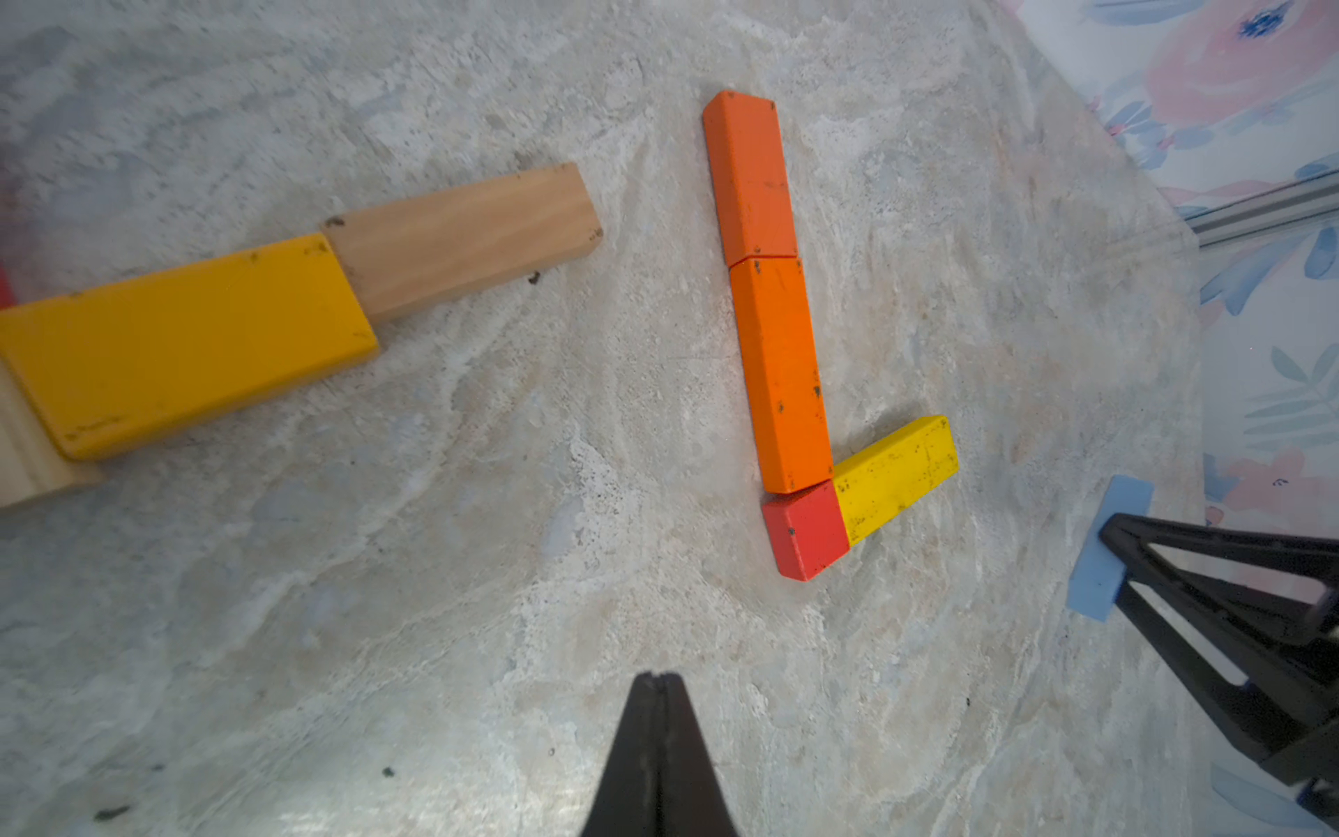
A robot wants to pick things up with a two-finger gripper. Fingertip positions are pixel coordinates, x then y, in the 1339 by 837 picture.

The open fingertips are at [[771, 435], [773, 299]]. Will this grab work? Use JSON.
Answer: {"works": false, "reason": "too_narrow"}

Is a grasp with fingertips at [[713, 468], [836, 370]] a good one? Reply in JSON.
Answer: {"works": true}

